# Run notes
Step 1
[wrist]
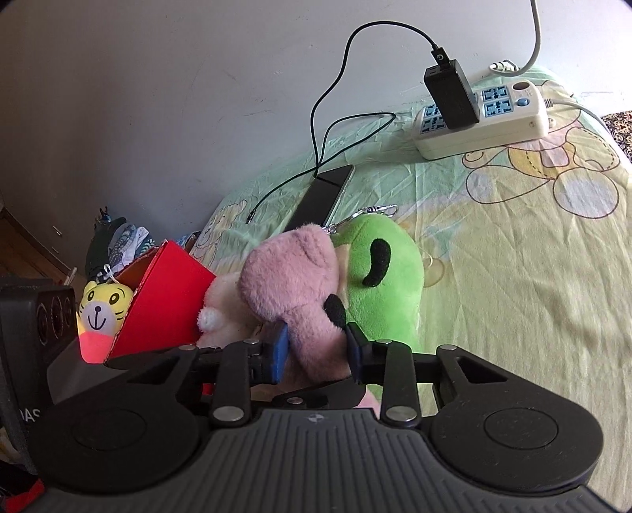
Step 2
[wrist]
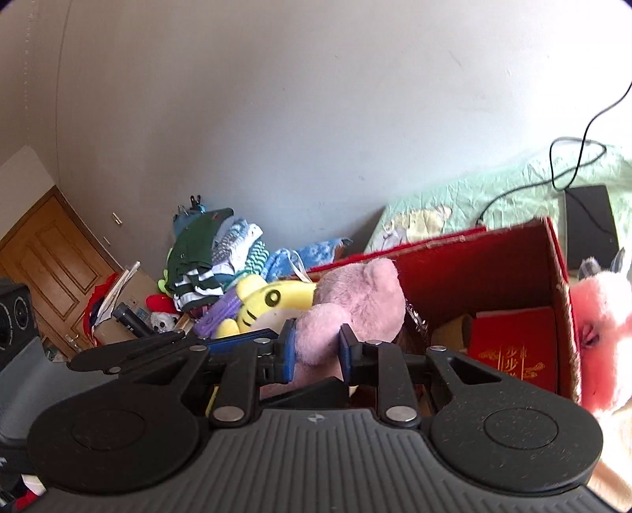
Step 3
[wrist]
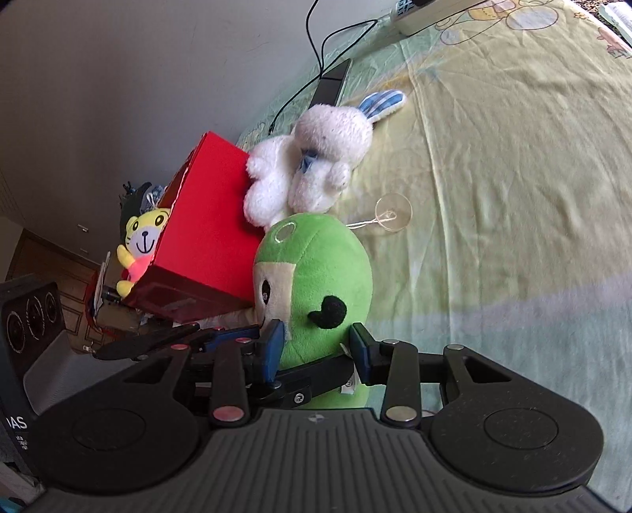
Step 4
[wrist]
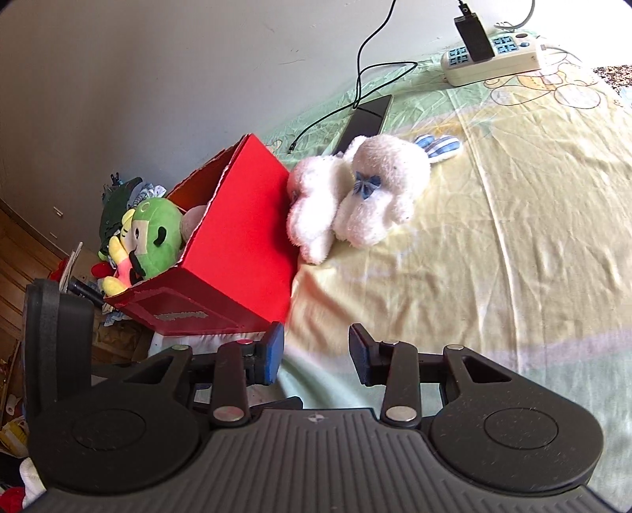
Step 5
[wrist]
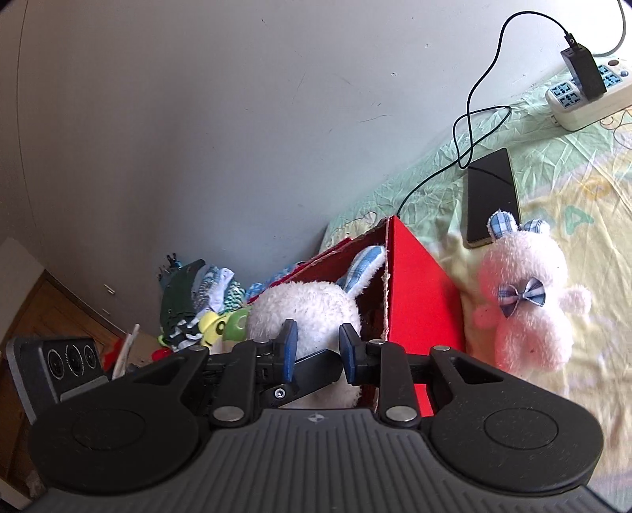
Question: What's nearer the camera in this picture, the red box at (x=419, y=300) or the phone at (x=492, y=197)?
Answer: The red box at (x=419, y=300) and the phone at (x=492, y=197) differ in depth, and the closer of them is the red box.

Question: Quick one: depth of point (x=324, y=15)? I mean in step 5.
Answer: The scene depth at point (x=324, y=15) is 38.3 cm.

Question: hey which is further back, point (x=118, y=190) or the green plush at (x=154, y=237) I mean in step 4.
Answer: Looking at point (x=118, y=190) and the green plush at (x=154, y=237), the one further back is point (x=118, y=190).

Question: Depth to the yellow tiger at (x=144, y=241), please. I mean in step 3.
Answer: From the lens, the yellow tiger at (x=144, y=241) is about 43.9 cm away.

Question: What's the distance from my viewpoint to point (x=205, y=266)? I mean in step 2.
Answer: By my estimate, point (x=205, y=266) is 66.1 cm from the camera.

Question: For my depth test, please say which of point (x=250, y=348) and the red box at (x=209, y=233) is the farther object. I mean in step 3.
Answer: Between point (x=250, y=348) and the red box at (x=209, y=233), the one lying at greater depth is the red box at (x=209, y=233).

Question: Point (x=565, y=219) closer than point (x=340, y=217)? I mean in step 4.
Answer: yep

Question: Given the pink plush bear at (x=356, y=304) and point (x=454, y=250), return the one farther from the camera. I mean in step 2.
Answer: For the pink plush bear at (x=356, y=304) versus point (x=454, y=250), the deeper object is point (x=454, y=250).

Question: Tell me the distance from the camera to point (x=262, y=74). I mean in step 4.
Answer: The camera sees point (x=262, y=74) at a depth of 57.5 cm.

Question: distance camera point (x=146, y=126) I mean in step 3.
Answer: Relative to the camera, point (x=146, y=126) sits at a depth of 75.1 cm.

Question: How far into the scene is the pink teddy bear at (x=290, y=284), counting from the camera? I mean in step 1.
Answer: The estimated depth of the pink teddy bear at (x=290, y=284) from the camera is 14.6 cm.

